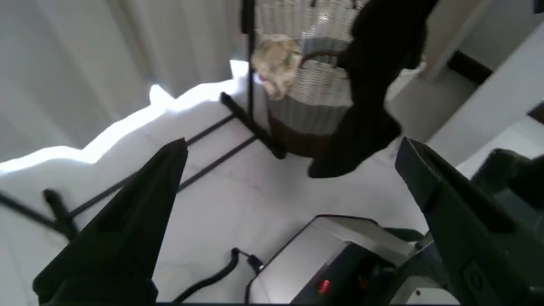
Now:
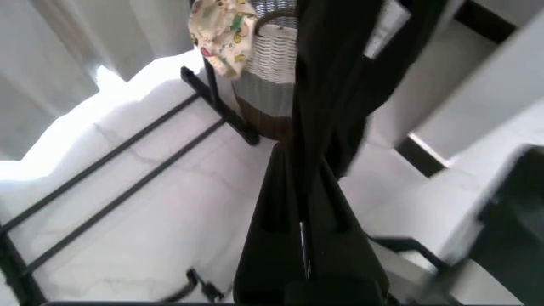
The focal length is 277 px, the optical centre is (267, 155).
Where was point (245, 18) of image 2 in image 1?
[293, 55]
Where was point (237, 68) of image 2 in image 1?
[282, 91]
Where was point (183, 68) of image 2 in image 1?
[222, 93]
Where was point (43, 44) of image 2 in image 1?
[124, 67]
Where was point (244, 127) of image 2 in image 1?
[273, 142]
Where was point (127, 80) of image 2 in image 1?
[175, 98]
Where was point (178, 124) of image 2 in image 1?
[217, 138]
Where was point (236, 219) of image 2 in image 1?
[265, 218]
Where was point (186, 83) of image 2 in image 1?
[224, 105]
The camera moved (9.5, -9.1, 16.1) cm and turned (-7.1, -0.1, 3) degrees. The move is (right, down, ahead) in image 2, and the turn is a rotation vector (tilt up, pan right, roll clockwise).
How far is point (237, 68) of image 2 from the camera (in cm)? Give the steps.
In image 1: (282, 91)
Lens distortion: small
Without the rotation = (282, 91) rotated by (7.1, 0.1, -3) degrees = (279, 53)
Shift in x = 279 − 237 = 42 px
Pixels from centre = 279 − 267 = 12 px
Depth = (focal length × move right − pixels from centre × move ahead) ÷ shift = (277 × 9.5 − 12 × 16.1) ÷ 42 = (2631.5 − 193.2) ÷ 42 = 2438.3 ÷ 42 = 58.1 cm
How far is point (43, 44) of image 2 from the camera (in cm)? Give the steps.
In image 1: (124, 67)
Lens distortion: small
Without the rotation = (124, 67) rotated by (7.1, 0.1, -3) degrees = (112, 36)
Shift in x = 112 − 43 = 69 px
Pixels from centre = 112 − 267 = -155 px
Depth = (focal length × move right − pixels from centre × move ahead) ÷ shift = (277 × 9.5 − (-155) × 16.1) ÷ 69 = (2631.5 − (-2495.5)) ÷ 69 = 5127 ÷ 69 = 74.3 cm
